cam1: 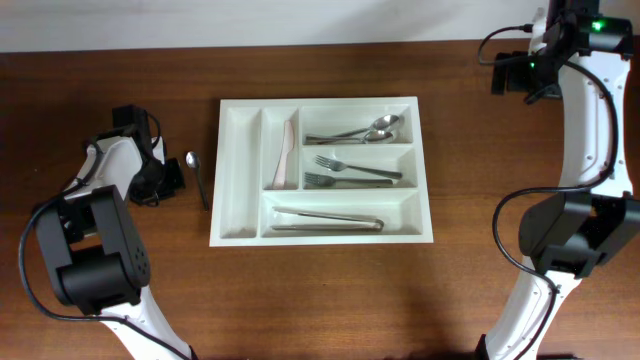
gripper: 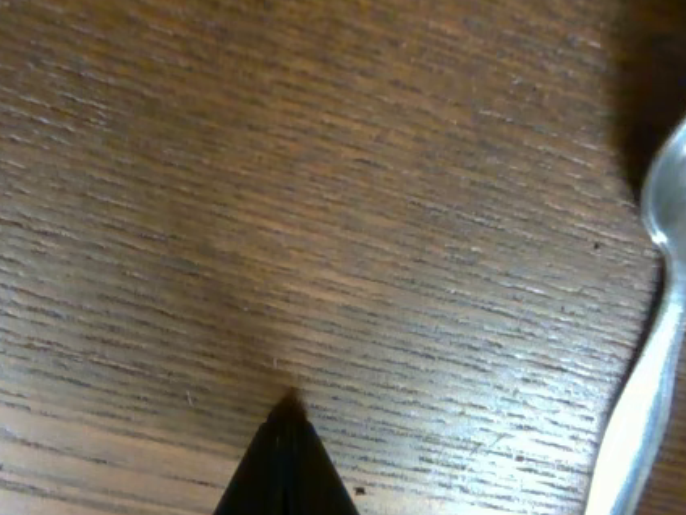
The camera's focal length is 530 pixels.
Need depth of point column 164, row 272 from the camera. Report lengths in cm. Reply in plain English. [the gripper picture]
The camera is 8 centimeters from point column 164, row 272.
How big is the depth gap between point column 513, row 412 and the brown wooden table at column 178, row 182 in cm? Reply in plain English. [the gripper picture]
Approximately 2 centimeters.
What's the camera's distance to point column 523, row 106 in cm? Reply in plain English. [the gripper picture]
Roughly 8 centimeters from the viewpoint.
